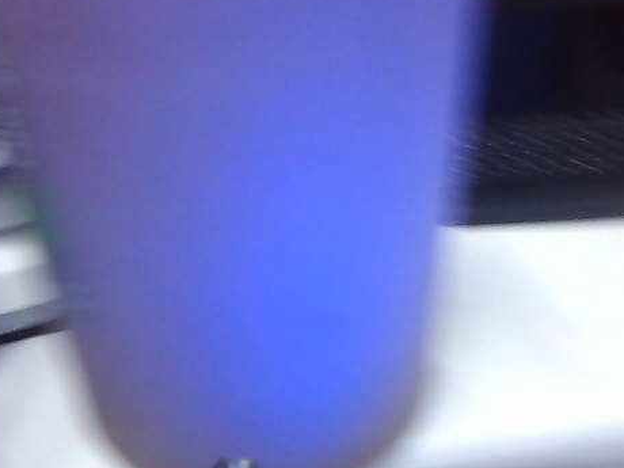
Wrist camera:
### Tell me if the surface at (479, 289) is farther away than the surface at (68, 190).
Yep

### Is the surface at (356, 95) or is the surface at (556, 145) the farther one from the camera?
the surface at (556, 145)

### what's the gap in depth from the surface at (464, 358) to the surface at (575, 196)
About 13.2 centimeters.

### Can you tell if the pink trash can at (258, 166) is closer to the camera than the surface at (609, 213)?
Yep

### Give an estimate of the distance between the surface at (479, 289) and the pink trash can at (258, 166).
roughly 21.8 centimeters

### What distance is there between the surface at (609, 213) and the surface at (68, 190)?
About 37.4 centimeters apart.

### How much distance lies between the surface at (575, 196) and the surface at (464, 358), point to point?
About 19.2 centimeters, straight-line.

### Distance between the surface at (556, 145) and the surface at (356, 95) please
It's about 34.9 centimeters.

